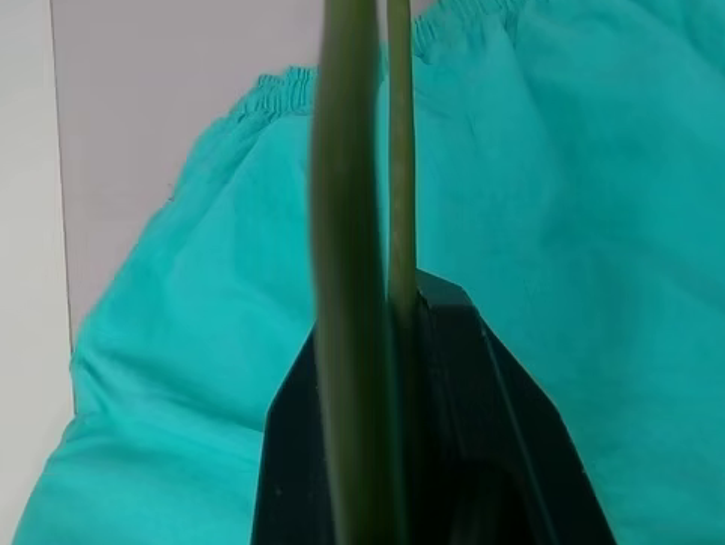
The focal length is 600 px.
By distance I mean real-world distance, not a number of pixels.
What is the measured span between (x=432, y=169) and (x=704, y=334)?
0.331ft

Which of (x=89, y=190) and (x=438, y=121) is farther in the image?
(x=89, y=190)

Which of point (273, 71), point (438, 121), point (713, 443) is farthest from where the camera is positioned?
point (273, 71)

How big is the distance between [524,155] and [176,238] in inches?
6.04

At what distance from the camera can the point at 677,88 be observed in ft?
0.638

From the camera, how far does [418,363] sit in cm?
7.3

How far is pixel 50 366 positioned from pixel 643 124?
0.924 ft

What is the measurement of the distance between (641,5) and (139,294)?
0.232 meters

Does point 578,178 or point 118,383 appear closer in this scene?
point 578,178

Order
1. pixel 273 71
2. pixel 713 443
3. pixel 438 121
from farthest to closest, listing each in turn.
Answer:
pixel 273 71
pixel 438 121
pixel 713 443

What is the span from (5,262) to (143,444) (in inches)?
6.34

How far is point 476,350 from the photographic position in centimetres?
7.1

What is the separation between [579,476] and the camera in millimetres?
63

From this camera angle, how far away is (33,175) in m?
0.343

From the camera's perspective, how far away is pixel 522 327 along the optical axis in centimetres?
19.4

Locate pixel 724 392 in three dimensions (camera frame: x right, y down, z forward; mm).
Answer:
(104, 34, 176)

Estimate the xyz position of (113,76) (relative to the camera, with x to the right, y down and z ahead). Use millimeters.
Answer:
(-150, -118, 344)

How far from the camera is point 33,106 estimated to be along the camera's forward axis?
0.367m

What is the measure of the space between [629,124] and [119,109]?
26.8cm

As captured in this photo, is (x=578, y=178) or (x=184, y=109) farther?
(x=184, y=109)

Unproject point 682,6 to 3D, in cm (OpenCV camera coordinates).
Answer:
(11.0, -9.1, 20.5)

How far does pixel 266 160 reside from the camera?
24.8cm

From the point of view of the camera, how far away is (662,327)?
0.184 m
